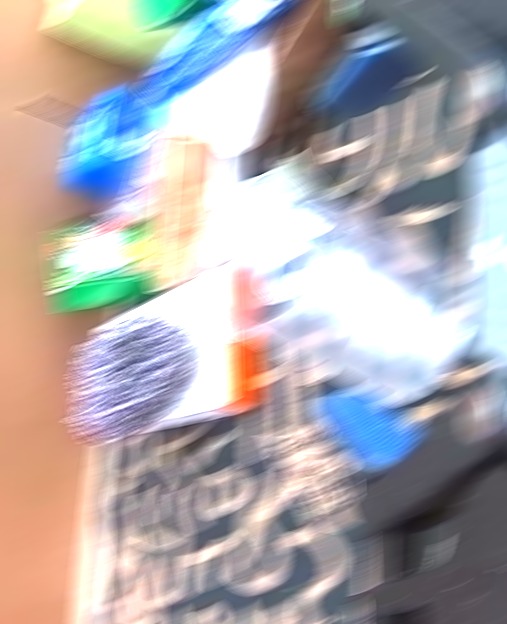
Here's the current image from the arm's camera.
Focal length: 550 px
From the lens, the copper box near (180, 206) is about 26 cm away.
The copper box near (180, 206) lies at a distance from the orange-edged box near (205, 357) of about 8 cm.
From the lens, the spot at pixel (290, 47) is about 23 cm away.
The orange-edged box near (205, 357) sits 25 cm from the camera.
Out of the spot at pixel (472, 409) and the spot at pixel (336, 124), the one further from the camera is the spot at pixel (336, 124).
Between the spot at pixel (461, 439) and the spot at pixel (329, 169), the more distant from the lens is the spot at pixel (329, 169).
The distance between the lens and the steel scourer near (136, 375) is 23 cm.
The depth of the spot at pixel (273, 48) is 23 cm.
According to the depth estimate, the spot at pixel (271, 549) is 21 cm from the camera.
